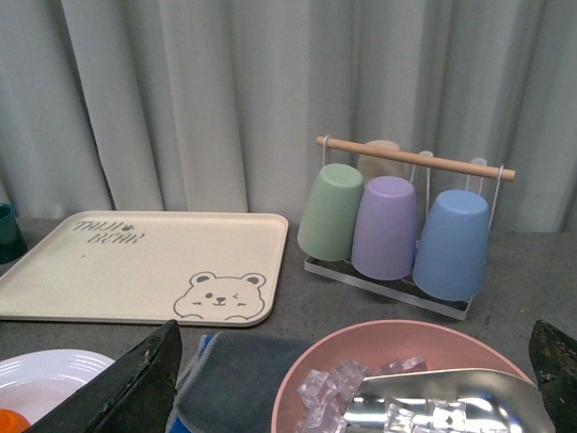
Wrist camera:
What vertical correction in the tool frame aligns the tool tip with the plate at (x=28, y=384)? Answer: 26.7 cm down.
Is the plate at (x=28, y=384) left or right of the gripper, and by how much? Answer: 29.0 cm left.
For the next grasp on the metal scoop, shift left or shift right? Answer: Right.
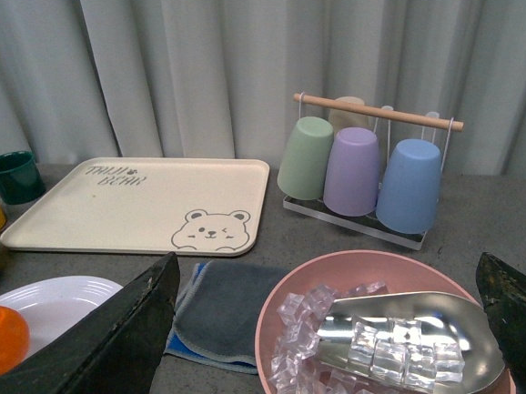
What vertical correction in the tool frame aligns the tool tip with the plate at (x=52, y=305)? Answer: 26.8 cm down.
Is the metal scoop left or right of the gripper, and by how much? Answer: 12.5 cm right.
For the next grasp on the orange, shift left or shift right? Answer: Left.
